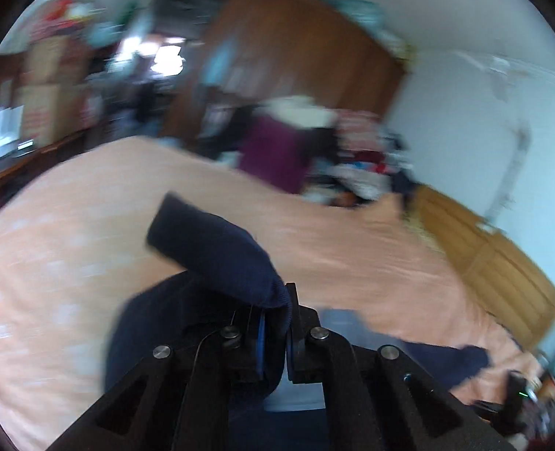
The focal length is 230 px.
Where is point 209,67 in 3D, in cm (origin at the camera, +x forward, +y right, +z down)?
(146.0, -55.1, -128.5)

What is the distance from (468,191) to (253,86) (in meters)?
1.858

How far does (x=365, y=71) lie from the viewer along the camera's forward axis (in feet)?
5.666

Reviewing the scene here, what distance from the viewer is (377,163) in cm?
166.4

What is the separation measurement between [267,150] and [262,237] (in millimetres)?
901

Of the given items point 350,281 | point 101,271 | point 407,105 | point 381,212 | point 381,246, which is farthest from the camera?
point 407,105

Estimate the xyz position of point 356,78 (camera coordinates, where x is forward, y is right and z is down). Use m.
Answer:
(1.754, 0.747, -1.417)

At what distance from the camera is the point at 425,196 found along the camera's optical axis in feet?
4.895

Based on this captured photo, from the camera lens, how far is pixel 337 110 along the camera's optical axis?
1695 mm

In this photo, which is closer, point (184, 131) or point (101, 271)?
point (101, 271)

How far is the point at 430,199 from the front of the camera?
4.779 feet

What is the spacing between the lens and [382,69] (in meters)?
1.736

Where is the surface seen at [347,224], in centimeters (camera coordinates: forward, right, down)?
(118.9, 37.6, -0.5)

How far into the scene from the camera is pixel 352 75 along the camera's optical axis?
1733 millimetres

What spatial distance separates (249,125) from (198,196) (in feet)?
3.110

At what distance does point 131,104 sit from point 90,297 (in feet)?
7.975

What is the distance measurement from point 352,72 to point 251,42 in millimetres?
971

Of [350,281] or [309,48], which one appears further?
[309,48]

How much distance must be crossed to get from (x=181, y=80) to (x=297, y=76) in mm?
983

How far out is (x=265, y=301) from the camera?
9.0cm

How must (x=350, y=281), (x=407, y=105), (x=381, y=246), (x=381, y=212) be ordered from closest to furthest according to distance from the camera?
1. (x=350, y=281)
2. (x=381, y=246)
3. (x=381, y=212)
4. (x=407, y=105)

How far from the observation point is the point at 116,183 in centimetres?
49.1
